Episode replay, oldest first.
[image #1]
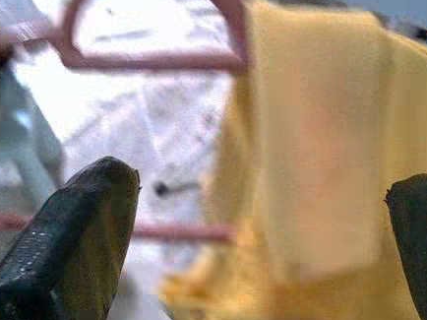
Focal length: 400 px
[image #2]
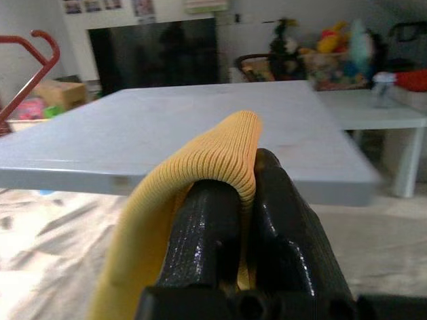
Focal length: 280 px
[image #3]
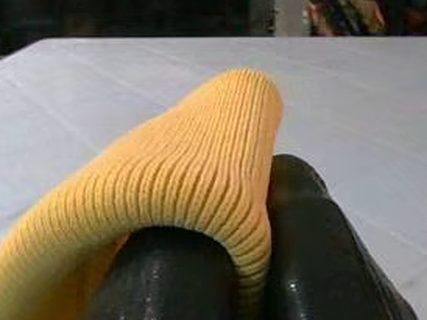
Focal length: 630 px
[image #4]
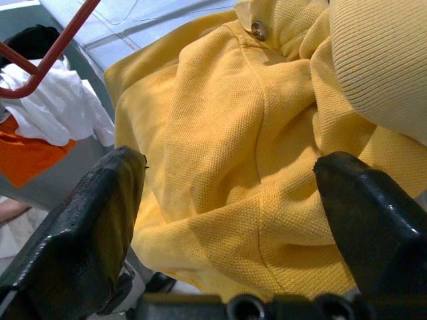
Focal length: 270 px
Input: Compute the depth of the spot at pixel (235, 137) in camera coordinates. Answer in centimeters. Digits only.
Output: 12.1
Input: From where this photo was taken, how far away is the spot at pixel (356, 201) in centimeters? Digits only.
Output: 7.7
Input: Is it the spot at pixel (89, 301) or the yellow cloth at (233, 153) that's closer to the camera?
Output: spot at pixel (89, 301)
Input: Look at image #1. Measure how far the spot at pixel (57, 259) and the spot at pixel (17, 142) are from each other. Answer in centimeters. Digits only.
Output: 90.4
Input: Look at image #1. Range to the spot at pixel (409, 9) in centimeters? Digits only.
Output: 45.9
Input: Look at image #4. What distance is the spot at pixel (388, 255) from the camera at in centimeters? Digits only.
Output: 6.6
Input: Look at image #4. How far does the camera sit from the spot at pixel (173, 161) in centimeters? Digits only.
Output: 12.8
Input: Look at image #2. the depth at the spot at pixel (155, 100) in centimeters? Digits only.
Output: 85.5
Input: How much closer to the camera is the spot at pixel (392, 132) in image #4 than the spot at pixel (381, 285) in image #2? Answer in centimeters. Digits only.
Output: 88.6
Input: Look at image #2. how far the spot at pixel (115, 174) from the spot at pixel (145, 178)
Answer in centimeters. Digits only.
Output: 36.1
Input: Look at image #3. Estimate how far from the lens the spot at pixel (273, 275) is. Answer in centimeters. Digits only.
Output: 6.6
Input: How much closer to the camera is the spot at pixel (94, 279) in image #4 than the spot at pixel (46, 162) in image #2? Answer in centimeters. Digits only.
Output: 39.1
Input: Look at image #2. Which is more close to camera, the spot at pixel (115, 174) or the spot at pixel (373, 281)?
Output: spot at pixel (115, 174)
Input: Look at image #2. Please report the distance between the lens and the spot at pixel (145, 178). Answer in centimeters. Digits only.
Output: 7.4
